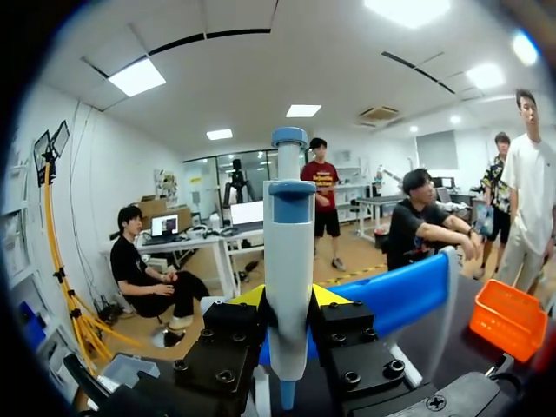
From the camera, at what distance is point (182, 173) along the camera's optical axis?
16.344 feet

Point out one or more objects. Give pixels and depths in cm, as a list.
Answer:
- blue pipette stand (409, 291): 15.3 cm

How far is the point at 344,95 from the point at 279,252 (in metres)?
3.436

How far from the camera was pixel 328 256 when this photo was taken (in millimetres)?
2738

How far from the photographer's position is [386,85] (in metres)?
2.015

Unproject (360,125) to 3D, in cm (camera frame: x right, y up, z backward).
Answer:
(186.1, 230.6, -395.4)

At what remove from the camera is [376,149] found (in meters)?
4.568

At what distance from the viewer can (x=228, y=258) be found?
1.582m

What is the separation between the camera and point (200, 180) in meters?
5.294

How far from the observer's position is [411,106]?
2551 mm

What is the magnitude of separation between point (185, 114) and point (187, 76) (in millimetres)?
1224

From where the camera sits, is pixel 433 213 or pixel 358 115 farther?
pixel 358 115

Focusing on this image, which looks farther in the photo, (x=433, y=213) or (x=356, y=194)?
(x=356, y=194)

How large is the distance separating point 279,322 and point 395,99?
3.788 metres

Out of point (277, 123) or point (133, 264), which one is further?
point (277, 123)

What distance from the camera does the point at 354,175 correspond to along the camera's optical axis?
4571 mm

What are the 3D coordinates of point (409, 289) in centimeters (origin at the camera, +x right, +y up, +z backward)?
(13.1, -7.7, -15.4)

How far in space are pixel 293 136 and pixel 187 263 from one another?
133.51 inches
